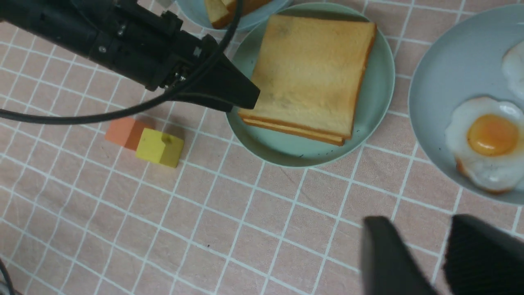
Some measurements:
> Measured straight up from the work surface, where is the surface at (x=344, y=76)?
4.2 centimeters
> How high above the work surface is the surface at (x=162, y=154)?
3.2 centimeters
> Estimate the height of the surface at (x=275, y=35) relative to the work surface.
5.2 centimeters
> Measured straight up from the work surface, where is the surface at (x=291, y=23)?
5.0 centimeters
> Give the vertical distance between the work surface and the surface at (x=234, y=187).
0.0 centimeters
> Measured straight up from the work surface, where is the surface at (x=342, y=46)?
4.3 centimeters
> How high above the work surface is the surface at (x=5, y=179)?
0.0 centimeters
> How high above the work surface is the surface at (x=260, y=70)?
5.1 centimeters
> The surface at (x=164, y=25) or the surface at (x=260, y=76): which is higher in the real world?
the surface at (x=164, y=25)
